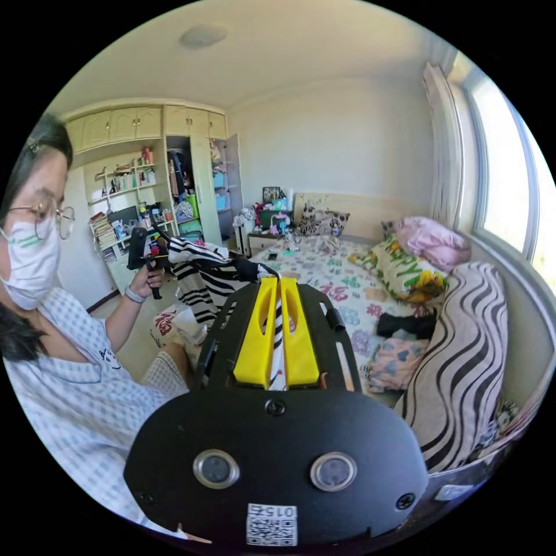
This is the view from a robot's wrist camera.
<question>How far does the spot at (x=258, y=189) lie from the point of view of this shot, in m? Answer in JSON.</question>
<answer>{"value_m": 2.337}</answer>
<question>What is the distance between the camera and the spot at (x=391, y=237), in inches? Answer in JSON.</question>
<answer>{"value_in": 51.1}</answer>
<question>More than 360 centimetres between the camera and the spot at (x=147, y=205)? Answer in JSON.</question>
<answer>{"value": false}</answer>
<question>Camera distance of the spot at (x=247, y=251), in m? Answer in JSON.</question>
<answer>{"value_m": 2.369}</answer>
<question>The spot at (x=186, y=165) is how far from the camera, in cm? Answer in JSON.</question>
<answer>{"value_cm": 189.7}</answer>
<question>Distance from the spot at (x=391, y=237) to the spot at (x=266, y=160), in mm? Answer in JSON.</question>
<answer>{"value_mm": 2030}</answer>
